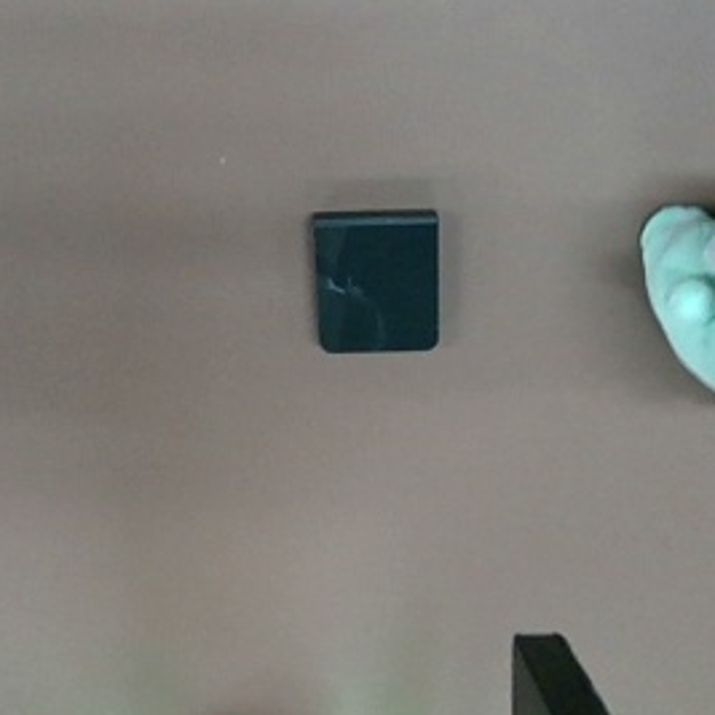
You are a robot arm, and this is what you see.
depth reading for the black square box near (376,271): 23.7 inches
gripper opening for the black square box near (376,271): 2.7 inches
